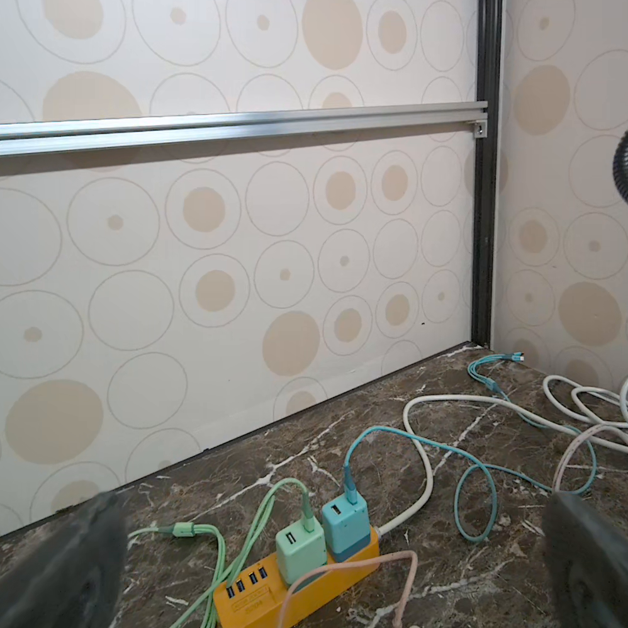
| the orange power strip at (250, 598) left-right relation to gripper | Left |
| lateral correction for the plug at (347, 517) | Right |
| Camera frame vertical offset sign from the gripper axis for the orange power strip at (250, 598) | Down |
